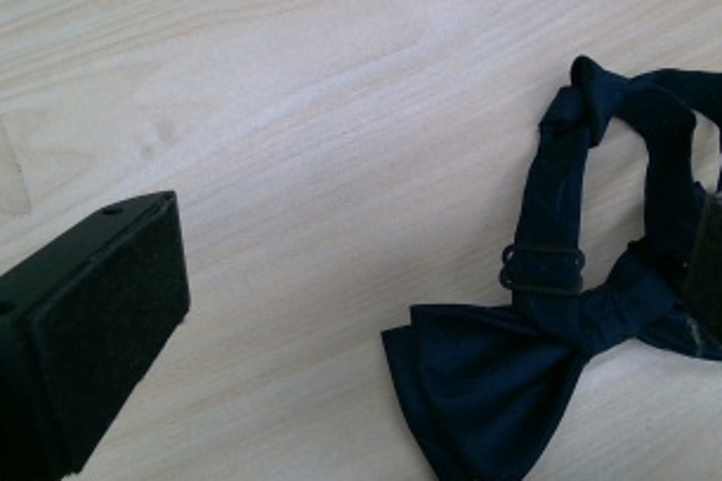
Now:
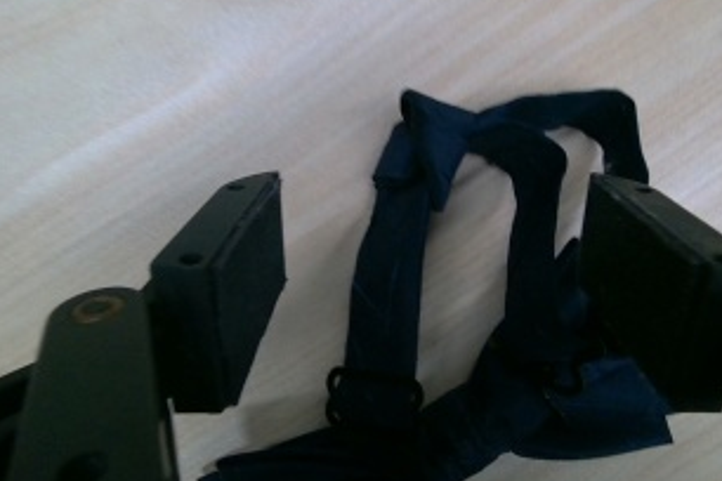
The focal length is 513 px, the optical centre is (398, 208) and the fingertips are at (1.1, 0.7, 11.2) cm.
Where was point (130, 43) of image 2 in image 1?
[373, 13]
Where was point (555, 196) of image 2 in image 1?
[688, 144]
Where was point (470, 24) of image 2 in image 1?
[621, 26]
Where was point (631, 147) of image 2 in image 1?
out of view
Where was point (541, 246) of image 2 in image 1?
[678, 177]
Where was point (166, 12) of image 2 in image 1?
out of view
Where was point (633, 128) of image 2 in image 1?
out of view
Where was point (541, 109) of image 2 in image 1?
[679, 83]
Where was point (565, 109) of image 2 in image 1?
[696, 86]
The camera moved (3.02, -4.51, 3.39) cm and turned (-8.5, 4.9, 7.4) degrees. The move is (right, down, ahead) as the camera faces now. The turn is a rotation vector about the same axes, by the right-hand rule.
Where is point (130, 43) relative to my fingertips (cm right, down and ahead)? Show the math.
In image 1: (373, 13)
Lens distortion: small
With the camera's turn undone = (373, 13) rotated by (8.5, -4.9, -7.4) degrees = (293, -74)
Disparity in x = 293 - 130 = 163 px
Pixels from centre = 293 - 398 = -105 px
Depth = (focal length * move right - pixels from centre * move ahead) / disparity = (513 * 3.02 - (-105) * 3.39) / 163 = (1549.26 - (-355.95)) / 163 = 1905.21 / 163 = 11.7 cm
Right of the camera = (x - centre x) * depth / focal length = (130 - 398) * 11.7 / 513 = -6.1 cm
Down from the camera = (y - centre y) * depth / focal length = (43 - 208) * 11.7 / 513 = -3.8 cm
From the fingertips = (right, down, depth) - fingertips = (-6.1, -3.8, 11.7) - (1.1, 0.7, 11.2) = (-7.2, -4.5, 0.5) cm
If I closed now, would that point be between the fingertips? no
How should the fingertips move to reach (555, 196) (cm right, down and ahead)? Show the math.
In image 1: (688, 144)
Lens distortion: small
With the camera's turn undone = (688, 144) rotated by (8.5, -4.9, -7.4) degrees = (626, 35)
Disparity in y = 35 - 196 = -161 px
Pixels from centre = 35 - 208 = -173 px
Depth = (focal length * move down - pixels from centre * move ahead) / disparity = (513 * (-4.51) - (-173) * 3.39) / (-161) = (-2313.63 - (-586.47)) / (-161) = -1727.16 / (-161) = 10.7 cm
Right of the camera = (x - centre x) * depth / focal length = (555 - 398) * 10.7 / 513 = 3.3 cm
Down from the camera = (y - centre y) * depth / focal length = (196 - 208) * 10.7 / 513 = -0.3 cm
From the fingertips = (right, down, depth) - fingertips = (3.3, -0.3, 10.7) - (1.1, 0.7, 11.2) = (2.2, -1.0, -0.5) cm
If I closed now, would that point be between the fingertips? maybe
